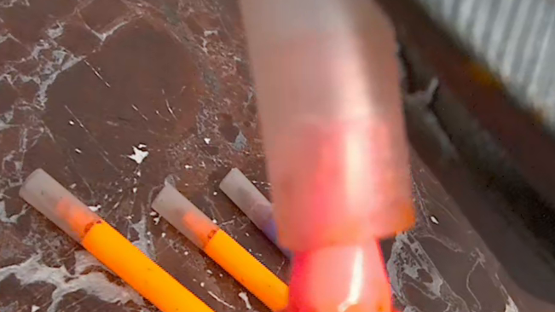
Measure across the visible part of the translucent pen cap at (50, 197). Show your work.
True span ≈ 3.6 cm
Edges: (26, 179), (89, 228)
Span in pixels = √((89 - 26)² + (228 - 179)²) = 80 px
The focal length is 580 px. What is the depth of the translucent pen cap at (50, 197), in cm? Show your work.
Distance from the camera = focal length × true span / span in pixels = 580 × 3.6 / 80 = 26.1 cm
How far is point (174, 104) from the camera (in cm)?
37.0
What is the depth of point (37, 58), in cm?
32.6
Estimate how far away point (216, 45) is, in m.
0.435
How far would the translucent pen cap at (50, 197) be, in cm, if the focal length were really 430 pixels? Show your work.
Distance from the camera = focal length × true span / span in pixels = 430 × 3.6 / 80 = 19.4 cm
